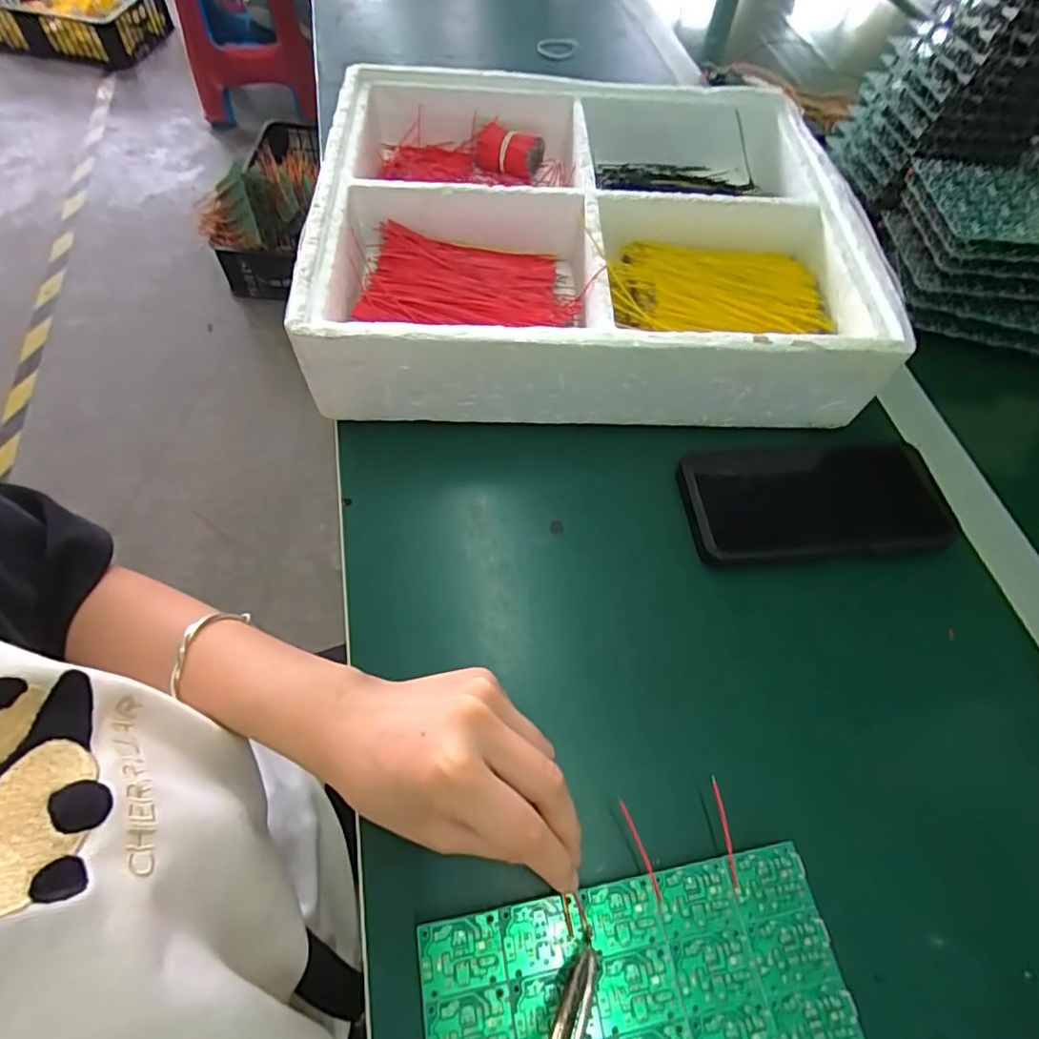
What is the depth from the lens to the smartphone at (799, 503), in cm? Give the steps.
Edge pixels: (686, 514), (943, 498)
Actual size parallel to the image plane ≈ 16.7 cm
Size in the image = √((943 − 686)² + (514 − 498)²) = 257 px
Focal length ≈ 570 px
Distance from the camera = focal length × actual size / size in the image = 570 × 16.7 / 257 = 37.0 cm
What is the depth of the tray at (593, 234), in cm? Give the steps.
Edge pixels: (285, 308), (910, 324)
Actual size parallel to the image plane ≈ 48.1 cm
Size in the image = √((910 − 285)² + (324 − 308)²) = 625 px
Distance from the camera = focal length × actual size / size in the image = 570 × 48.1 / 625 = 43.9 cm
